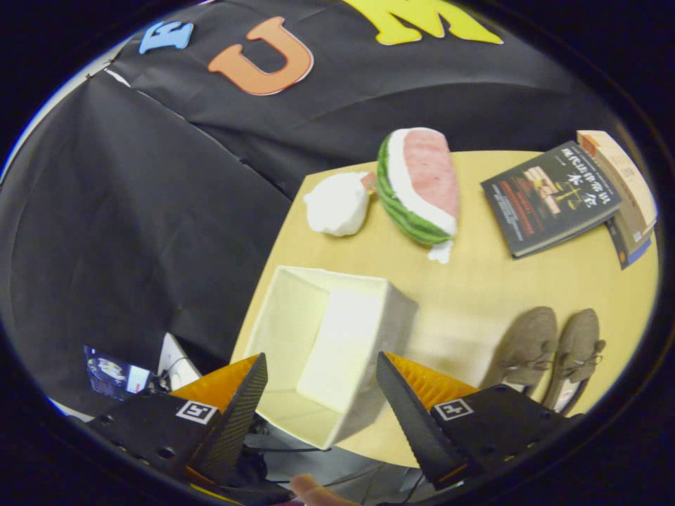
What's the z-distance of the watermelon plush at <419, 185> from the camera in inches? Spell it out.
thirteen inches
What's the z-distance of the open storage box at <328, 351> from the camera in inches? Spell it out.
fifteen inches
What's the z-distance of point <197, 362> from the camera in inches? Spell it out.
thirty-five inches
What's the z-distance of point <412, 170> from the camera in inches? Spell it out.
thirteen inches
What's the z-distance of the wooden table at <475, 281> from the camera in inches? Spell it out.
thirteen inches
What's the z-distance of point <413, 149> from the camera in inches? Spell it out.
fourteen inches
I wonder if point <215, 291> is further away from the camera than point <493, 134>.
yep
